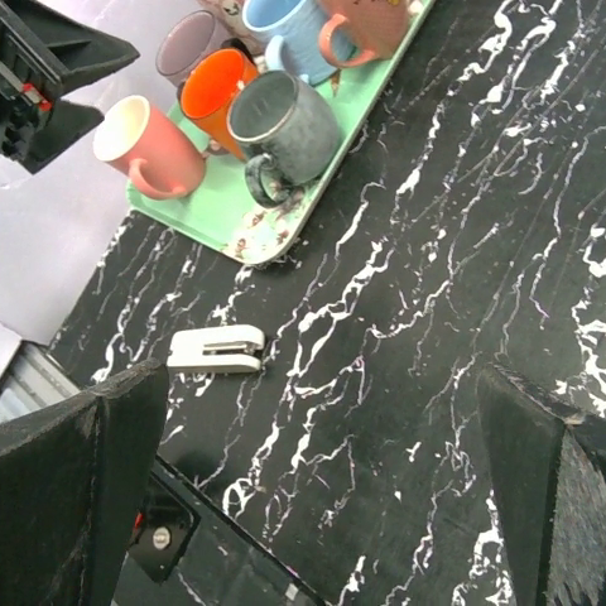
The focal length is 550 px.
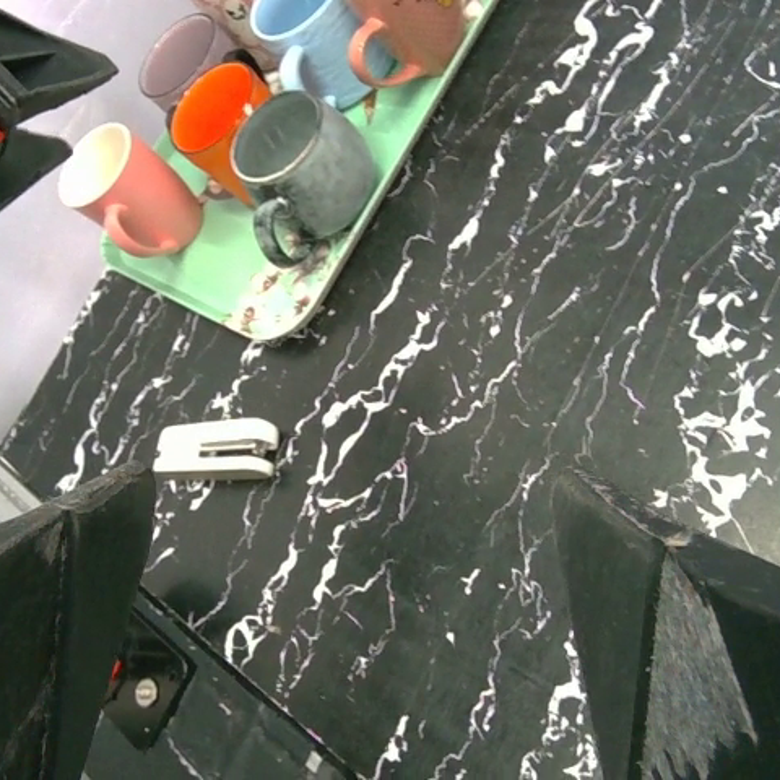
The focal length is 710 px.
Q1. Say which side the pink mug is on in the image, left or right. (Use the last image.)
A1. Left

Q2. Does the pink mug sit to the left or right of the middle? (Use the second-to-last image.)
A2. Left

